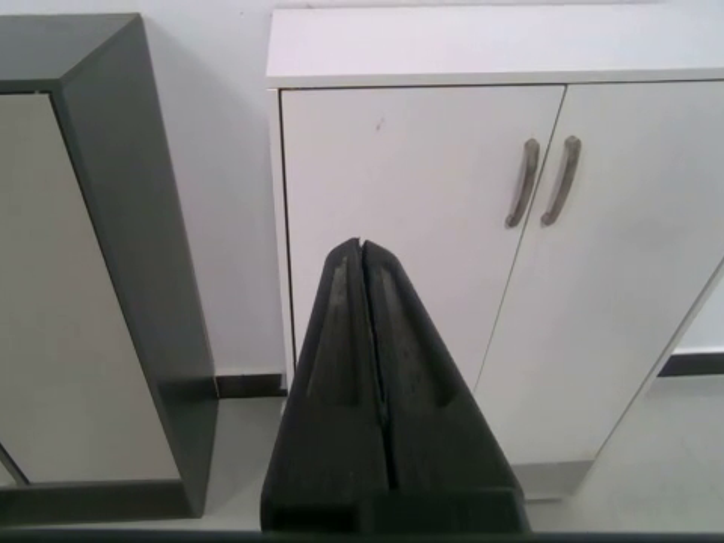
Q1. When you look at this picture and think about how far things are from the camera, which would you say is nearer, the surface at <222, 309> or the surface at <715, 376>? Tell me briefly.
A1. The surface at <222, 309>, it seems.

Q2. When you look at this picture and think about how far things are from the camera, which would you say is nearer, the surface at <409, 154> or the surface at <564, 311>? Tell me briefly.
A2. The surface at <409, 154>, it seems.

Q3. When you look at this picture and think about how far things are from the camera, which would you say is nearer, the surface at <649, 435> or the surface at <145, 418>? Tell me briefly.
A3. The surface at <145, 418>, it seems.

